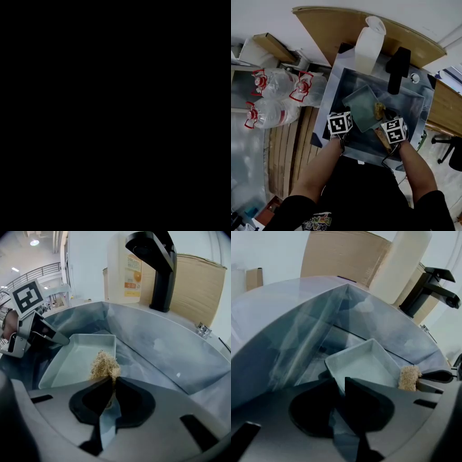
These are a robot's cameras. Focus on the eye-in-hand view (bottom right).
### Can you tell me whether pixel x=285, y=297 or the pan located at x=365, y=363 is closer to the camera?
Pixel x=285, y=297.

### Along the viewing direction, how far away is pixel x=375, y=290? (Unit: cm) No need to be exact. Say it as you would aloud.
Fifteen centimetres.

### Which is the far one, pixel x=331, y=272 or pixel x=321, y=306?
Pixel x=331, y=272.

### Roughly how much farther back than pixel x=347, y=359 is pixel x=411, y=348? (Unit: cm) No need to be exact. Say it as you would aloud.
Eight centimetres.

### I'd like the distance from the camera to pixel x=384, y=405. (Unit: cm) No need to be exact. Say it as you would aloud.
Four centimetres.

